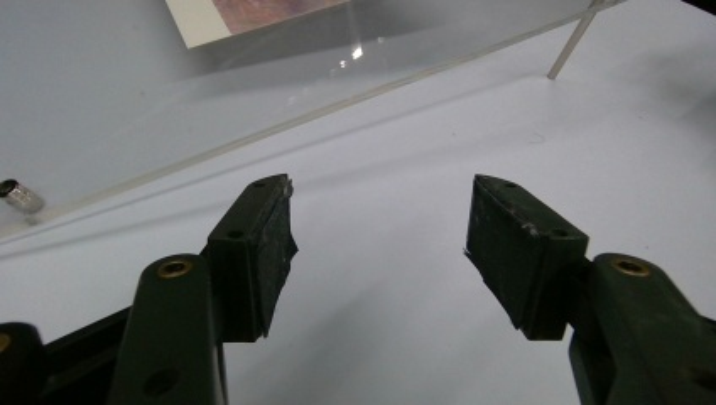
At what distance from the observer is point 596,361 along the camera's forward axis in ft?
0.212

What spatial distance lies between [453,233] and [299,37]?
164 mm

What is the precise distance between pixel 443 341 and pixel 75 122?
0.615ft

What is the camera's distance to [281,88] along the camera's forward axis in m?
0.206

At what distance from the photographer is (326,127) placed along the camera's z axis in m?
0.194

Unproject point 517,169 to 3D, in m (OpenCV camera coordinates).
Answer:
(0.087, -0.018, 0.199)

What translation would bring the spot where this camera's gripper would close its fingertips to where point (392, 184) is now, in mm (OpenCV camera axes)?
(7, -11, 66)

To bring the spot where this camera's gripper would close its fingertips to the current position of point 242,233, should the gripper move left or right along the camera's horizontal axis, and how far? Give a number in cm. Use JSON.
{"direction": "left", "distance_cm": 3.3}

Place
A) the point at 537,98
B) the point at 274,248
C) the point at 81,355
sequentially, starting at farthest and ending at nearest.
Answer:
the point at 537,98
the point at 274,248
the point at 81,355

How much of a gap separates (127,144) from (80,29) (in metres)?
0.100

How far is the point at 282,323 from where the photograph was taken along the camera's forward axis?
0.427 ft

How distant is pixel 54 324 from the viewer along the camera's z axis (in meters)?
0.117

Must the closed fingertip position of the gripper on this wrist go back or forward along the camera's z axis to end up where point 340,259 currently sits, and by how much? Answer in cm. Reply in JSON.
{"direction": "forward", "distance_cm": 3.8}

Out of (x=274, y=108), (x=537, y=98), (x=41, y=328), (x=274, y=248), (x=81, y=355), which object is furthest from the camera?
(x=537, y=98)

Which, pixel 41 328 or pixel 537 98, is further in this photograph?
pixel 537 98

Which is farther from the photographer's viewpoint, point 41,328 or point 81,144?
point 81,144

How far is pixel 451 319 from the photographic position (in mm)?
141

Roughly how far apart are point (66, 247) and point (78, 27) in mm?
148

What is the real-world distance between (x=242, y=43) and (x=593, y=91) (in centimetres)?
24.6

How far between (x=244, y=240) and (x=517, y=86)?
237 mm

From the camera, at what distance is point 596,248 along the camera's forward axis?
0.175m

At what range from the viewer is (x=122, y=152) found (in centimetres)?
16.2

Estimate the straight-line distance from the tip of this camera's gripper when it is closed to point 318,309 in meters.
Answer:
0.051

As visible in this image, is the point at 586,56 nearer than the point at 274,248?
No

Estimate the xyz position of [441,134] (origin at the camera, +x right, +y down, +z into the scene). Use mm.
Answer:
(47, -39, 206)

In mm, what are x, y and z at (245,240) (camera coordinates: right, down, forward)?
(-22, 7, 71)

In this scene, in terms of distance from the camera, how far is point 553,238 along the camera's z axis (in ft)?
0.236
